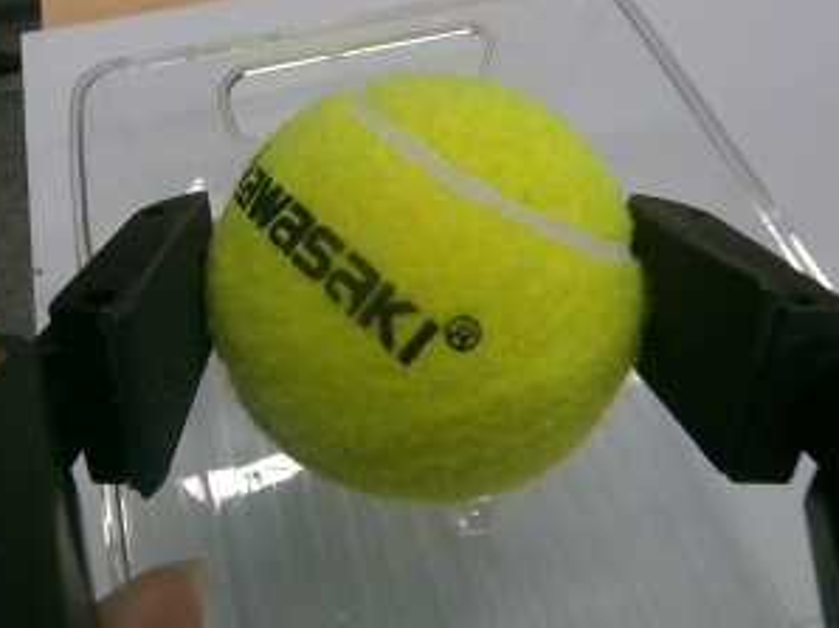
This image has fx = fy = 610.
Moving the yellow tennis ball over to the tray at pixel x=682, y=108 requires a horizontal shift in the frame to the right.
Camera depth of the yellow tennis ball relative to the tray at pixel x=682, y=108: closer.
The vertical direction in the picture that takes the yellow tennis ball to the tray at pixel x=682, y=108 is up.
